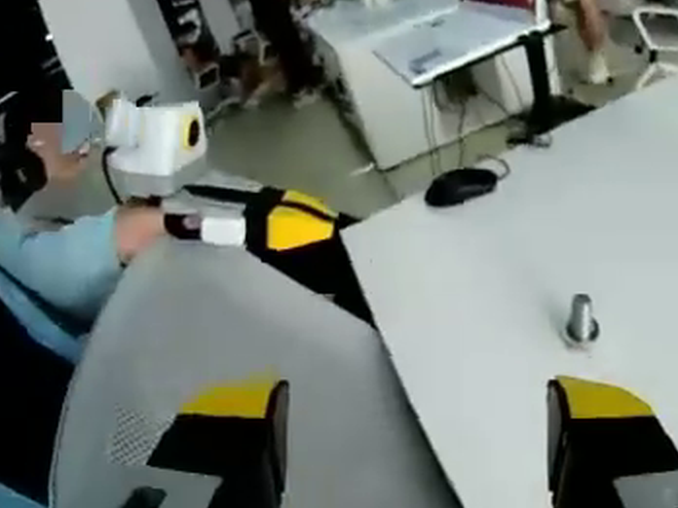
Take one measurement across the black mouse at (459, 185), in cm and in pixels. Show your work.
Physical size ≈ 11.2 cm
Opposite edges: (426, 197), (496, 173)
Size in the image = √((496 - 426)² + (197 - 173)²) = 74 px
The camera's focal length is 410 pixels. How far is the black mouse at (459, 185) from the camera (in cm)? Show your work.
Distance from the camera = focal length · physical size / size in the image = 410 · 11.2 / 74 = 62.1 cm
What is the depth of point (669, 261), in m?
0.395
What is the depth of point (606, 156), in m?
0.587
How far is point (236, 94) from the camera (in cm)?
464.9
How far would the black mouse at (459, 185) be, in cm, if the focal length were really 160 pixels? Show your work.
Distance from the camera = focal length · physical size / size in the image = 160 · 11.2 / 74 = 24.2 cm
